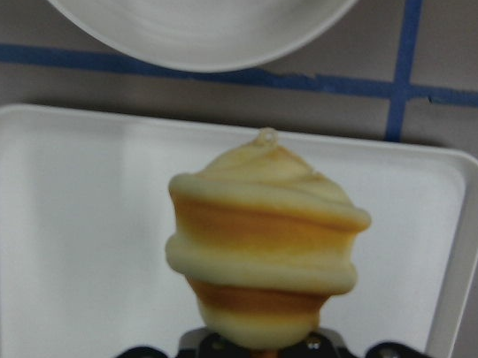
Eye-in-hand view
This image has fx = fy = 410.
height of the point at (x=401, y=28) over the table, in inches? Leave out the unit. 0.0
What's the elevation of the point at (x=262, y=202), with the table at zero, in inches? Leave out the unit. 5.4
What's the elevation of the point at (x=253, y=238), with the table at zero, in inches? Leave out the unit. 5.4
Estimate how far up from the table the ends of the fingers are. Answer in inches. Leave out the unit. 3.7
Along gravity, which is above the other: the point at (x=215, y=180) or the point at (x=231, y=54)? point at (x=215, y=180)
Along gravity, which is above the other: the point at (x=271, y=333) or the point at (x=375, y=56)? point at (x=271, y=333)
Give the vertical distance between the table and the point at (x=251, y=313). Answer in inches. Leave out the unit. 5.6
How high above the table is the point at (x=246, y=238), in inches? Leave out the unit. 5.4
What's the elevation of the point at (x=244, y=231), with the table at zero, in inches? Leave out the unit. 5.4
